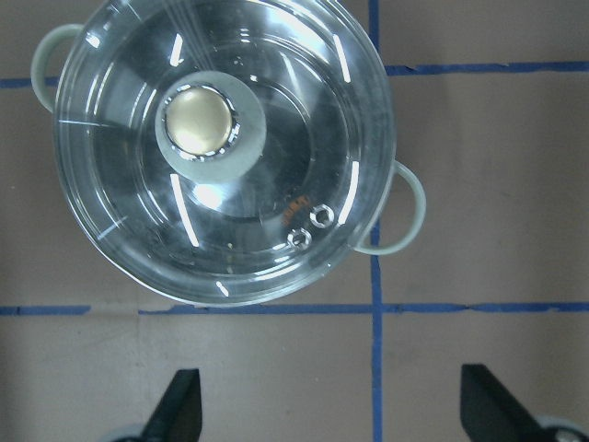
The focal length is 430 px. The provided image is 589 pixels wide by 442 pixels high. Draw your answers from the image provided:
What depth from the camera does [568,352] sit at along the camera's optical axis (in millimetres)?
439

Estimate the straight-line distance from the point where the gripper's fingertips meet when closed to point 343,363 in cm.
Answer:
30.7

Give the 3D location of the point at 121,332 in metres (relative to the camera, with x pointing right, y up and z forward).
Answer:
(-0.187, -0.120, 0.459)

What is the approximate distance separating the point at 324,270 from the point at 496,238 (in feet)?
0.732

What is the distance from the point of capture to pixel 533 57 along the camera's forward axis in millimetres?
423

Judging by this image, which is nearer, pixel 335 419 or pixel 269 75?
pixel 269 75

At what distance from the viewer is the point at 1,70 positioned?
446 mm

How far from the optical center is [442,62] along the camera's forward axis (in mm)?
427

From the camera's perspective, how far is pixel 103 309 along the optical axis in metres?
0.458

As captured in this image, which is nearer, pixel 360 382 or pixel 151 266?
pixel 151 266

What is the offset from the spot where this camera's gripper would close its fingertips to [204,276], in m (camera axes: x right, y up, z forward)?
(-0.080, 0.016, 0.159)

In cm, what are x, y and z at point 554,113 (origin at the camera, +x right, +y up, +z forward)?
(25.7, 10.7, 42.6)

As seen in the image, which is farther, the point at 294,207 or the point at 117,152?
the point at 294,207

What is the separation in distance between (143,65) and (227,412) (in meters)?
0.353

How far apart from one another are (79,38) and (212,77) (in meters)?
0.115

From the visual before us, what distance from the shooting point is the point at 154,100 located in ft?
1.177

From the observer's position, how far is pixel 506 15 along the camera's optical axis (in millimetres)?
421

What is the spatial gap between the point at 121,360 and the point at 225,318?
0.124 m

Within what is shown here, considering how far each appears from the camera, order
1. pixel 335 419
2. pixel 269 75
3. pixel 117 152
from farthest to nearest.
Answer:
pixel 335 419 > pixel 269 75 > pixel 117 152

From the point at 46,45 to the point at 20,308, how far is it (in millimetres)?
292

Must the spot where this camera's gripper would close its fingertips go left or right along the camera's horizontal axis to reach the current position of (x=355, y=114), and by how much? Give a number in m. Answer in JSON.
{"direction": "right", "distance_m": 0.032}

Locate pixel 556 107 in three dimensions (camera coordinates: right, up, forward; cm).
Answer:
(25.9, 11.3, 42.5)

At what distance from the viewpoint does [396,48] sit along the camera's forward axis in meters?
0.428

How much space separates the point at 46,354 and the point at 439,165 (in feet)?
1.522

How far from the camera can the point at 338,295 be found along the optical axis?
17.58 inches

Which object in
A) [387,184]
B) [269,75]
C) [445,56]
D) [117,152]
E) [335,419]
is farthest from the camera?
[335,419]

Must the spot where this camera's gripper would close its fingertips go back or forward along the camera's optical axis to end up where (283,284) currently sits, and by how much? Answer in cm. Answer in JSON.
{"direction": "forward", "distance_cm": 15.1}
